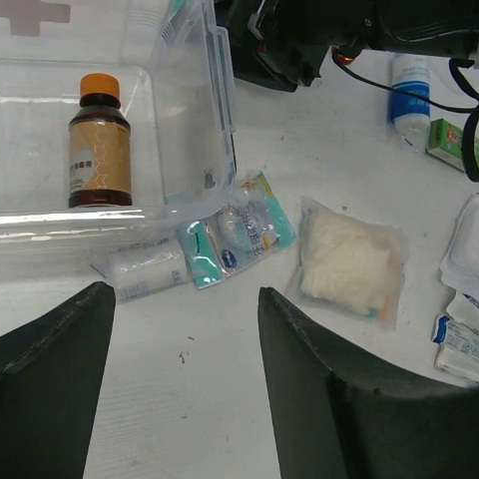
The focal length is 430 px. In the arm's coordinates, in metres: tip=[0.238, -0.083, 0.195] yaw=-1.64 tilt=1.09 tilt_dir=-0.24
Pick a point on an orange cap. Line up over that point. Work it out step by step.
Orange cap: pixel (96, 84)
Spot straight below the gripper: (115, 309)
Offset right in the picture ≈ -0.025 m
Offset up in the picture ≈ 0.159 m
Picture right, in the arm's axes = (cos(yaw), sin(yaw)) = (cos(-1.64), sin(-1.64)) = (-0.069, -0.998)
Picture up, in the arm's axes = (-sin(yaw), cos(yaw)) = (0.998, -0.069)
Move = offset right · picture right + offset up · picture up = -0.025 · (-0.069, -0.998) + 0.159 · (0.998, -0.069) = (0.160, 0.014) m
Goal = tip + move = (0.238, -0.083) + (0.160, 0.014) = (0.398, -0.069) m
Length of the move = √(0.160² + 0.014²) = 0.161 m
Lined up already (within 0.02 m)? 0.161 ≥ 0.02, so no
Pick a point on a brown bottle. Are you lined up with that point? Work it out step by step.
Brown bottle: pixel (99, 127)
Spot straight below the gripper: (115, 309)
Offset right in the picture ≈ -0.021 m
Offset up in the picture ≈ 0.122 m
Picture right, in the arm's axes = (cos(yaw), sin(yaw)) = (cos(-1.64), sin(-1.64)) = (-0.069, -0.998)
Picture up, in the arm's axes = (-sin(yaw), cos(yaw)) = (0.998, -0.069)
Move = offset right · picture right + offset up · picture up = -0.021 · (-0.069, -0.998) + 0.122 · (0.998, -0.069) = (0.123, 0.013) m
Goal = tip + move = (0.238, -0.083) + (0.123, 0.013) = (0.361, -0.070) m
Length of the move = √(0.123² + 0.013²) = 0.124 m
Lined up (within 0.02 m)? 0.124 ≥ 0.02, so no
